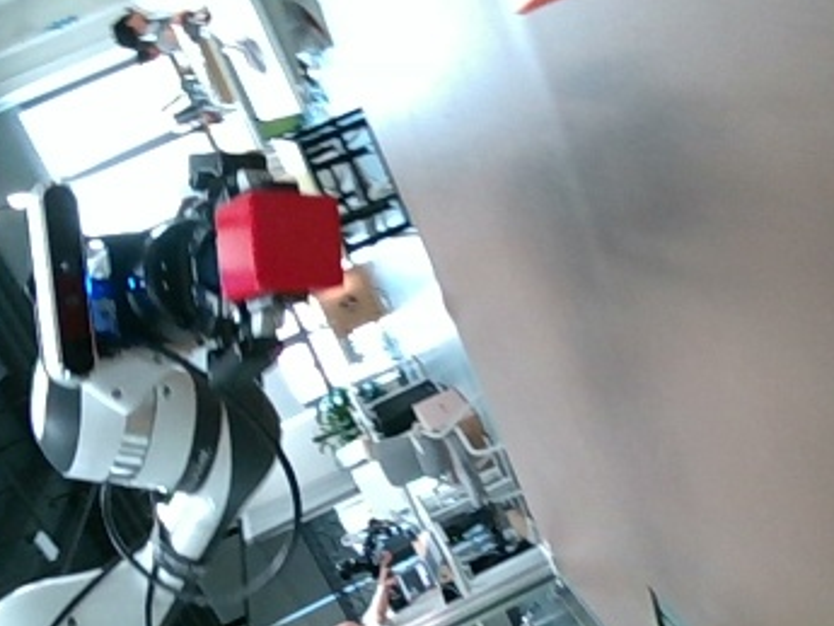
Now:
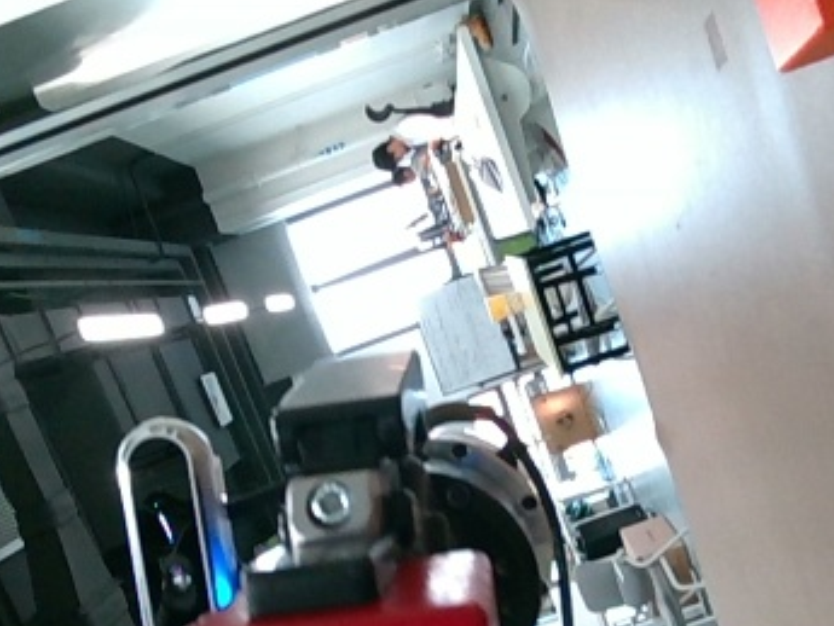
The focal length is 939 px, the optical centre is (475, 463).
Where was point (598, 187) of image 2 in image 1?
[369, 76]
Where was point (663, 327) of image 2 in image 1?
[441, 204]
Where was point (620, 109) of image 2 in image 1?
[385, 8]
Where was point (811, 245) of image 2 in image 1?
[553, 135]
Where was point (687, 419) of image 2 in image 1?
[469, 285]
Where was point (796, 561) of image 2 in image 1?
[567, 395]
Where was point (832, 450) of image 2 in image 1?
[584, 298]
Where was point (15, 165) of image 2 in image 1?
out of view
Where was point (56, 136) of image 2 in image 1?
out of view
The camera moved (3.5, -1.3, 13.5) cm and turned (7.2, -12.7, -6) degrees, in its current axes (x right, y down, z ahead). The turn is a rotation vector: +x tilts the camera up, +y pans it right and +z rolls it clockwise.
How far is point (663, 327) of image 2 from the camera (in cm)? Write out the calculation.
Same point in image 1: (441, 204)
Lens distortion: small
Without the rotation = (441, 204) rotated by (-7.2, 12.7, 6) degrees = (670, 333)
Parallax in x = 670 − 663 = 7 px, too small to triangulate
Depth ≈ 100.1 cm
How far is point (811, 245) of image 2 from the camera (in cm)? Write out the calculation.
Same point in image 1: (553, 135)
Lens distortion: small
Without the rotation = (553, 135) rotated by (-7.2, 12.7, 6) degrees = (792, 271)
Parallax in y = 271 − 245 = 26 px
Pixels from centre = 271 − 463 = -192 px
Depth = (focal length × move down − pixels from centre × move ahead) ÷ parallax = (939 × (-1.3) − (-192) × 13.5) ÷ 26 = (-1220.7 − (-2592)) ÷ 26 = 1371.3 ÷ 26 = 52.7 cm
